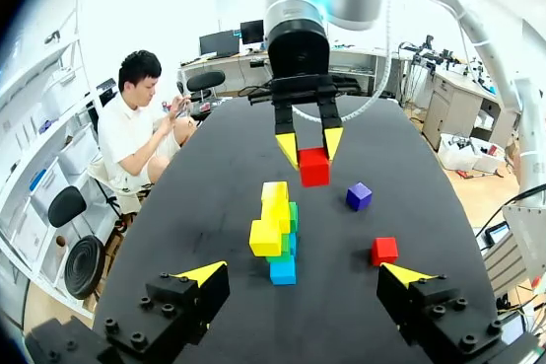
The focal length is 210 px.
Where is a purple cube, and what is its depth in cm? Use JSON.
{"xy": [359, 196], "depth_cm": 32.8}
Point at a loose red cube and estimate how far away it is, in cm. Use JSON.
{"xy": [383, 250], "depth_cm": 26.0}
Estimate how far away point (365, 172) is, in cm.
41.7
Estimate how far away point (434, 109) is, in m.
1.720
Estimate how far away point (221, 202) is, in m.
0.366
